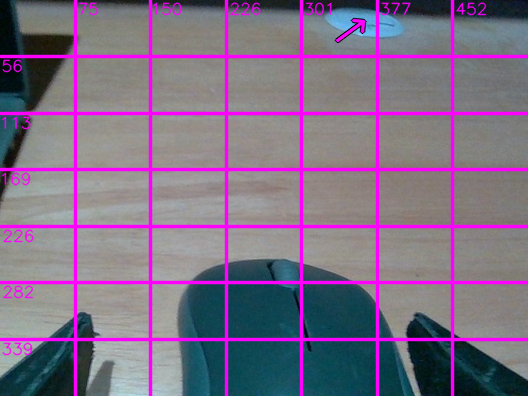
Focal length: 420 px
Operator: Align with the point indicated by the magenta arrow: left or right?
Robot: right
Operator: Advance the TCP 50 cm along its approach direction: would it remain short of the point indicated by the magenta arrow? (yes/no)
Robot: no
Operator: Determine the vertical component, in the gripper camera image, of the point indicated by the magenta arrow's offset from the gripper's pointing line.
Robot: Go 4.8 cm up.
